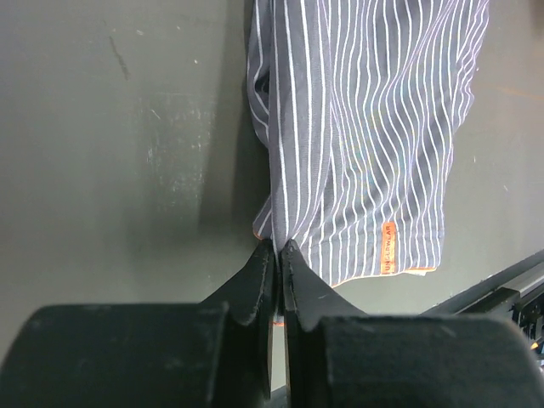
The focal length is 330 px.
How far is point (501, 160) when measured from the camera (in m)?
0.308

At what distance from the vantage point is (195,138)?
0.136 meters

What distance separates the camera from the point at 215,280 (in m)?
0.152

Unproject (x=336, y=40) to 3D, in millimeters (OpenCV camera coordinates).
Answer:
(30, -81, 163)

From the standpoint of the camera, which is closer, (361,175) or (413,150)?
(361,175)

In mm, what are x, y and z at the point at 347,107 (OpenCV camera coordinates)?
(37, -51, 175)

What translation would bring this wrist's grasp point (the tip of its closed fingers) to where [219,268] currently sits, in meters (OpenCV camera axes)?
(-0.027, 0.010, 0.003)

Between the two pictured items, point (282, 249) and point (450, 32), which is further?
point (450, 32)

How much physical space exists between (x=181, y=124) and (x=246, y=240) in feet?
0.199

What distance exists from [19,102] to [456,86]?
0.783 ft

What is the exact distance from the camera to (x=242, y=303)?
7.9 centimetres

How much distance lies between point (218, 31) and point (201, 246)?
0.090m

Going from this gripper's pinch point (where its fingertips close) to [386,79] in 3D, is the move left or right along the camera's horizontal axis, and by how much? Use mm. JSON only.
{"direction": "right", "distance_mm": 61}

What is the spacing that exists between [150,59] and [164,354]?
0.388 ft

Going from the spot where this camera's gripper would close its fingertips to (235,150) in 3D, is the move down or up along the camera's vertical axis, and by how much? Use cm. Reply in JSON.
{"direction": "up", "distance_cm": 4.3}

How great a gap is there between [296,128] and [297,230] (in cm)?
4.7

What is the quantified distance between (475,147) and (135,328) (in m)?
0.307

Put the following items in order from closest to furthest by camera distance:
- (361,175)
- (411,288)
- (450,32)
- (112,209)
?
1. (112,209)
2. (361,175)
3. (450,32)
4. (411,288)

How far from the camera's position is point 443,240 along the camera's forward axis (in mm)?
247

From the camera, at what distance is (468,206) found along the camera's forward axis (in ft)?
0.934

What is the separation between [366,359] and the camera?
0.031 m

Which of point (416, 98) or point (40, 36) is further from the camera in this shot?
point (416, 98)

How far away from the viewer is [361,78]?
0.582ft

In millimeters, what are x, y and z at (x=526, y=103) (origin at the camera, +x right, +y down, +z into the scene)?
(242, -98, 317)

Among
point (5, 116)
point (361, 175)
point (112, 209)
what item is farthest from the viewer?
point (361, 175)

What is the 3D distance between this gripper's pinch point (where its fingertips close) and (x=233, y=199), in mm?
30

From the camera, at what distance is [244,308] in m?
0.076
